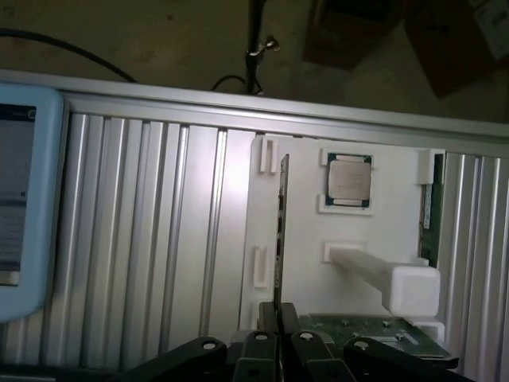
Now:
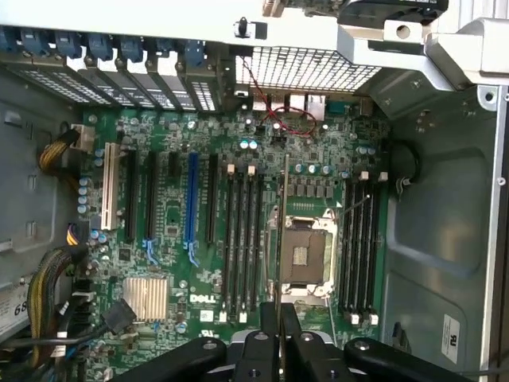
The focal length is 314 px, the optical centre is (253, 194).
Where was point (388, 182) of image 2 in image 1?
out of view
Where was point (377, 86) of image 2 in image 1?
out of view
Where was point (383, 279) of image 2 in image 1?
out of view
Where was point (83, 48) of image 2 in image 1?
out of view
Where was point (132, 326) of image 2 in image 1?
out of view
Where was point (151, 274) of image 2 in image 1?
out of view
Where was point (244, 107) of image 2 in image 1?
out of view
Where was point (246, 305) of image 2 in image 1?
out of view
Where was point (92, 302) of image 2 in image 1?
out of view
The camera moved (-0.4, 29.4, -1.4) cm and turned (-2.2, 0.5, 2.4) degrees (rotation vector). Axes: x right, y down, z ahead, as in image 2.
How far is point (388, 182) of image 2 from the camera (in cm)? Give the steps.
In image 1: out of view, so can't triangulate
Depth: about 33.6 cm
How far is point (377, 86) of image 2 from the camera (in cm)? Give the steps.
In image 1: out of view, so can't triangulate
Depth: about 26.5 cm
